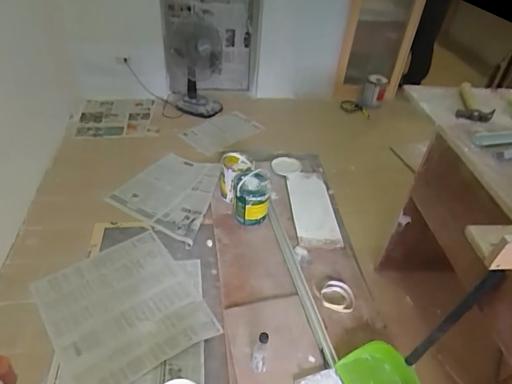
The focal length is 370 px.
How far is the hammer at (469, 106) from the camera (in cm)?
137.4
